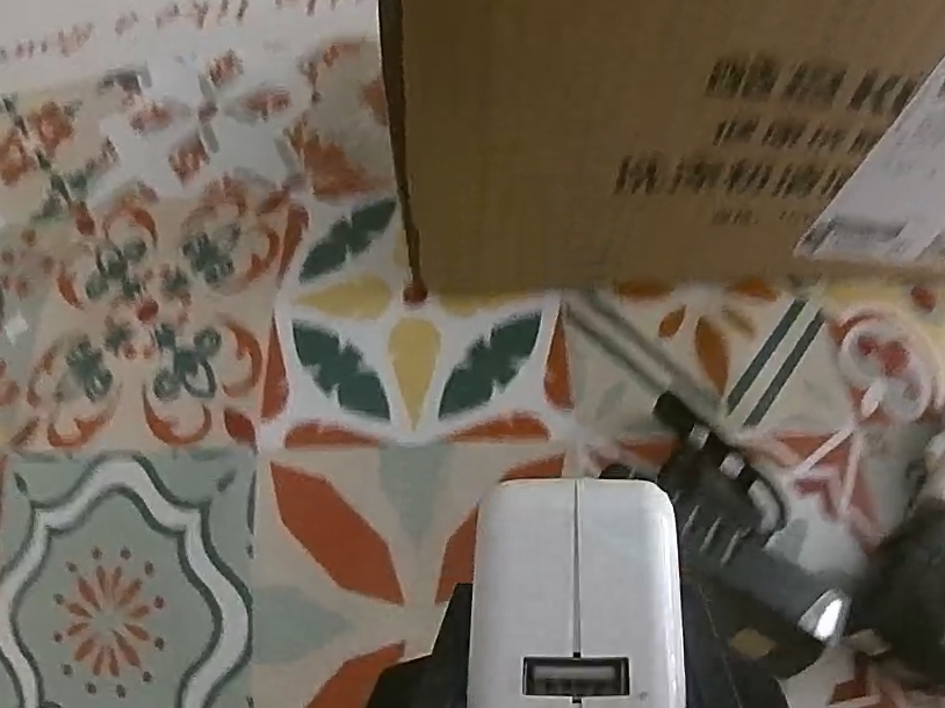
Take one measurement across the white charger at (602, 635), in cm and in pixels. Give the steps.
Physical span ≈ 2.8 cm
Opposite edges: (470, 633), (682, 637)
Span in the image = √((682 − 470)² + (637 − 633)²) = 212 px
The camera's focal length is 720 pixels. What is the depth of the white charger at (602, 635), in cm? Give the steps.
Depth = focal length × physical span / span in the image = 720 × 2.8 / 212 = 9.5 cm
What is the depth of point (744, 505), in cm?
18.1
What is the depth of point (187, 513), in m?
0.181
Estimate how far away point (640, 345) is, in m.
0.221
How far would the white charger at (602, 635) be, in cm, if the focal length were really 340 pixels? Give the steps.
Depth = focal length × physical span / span in the image = 340 × 2.8 / 212 = 4.5 cm
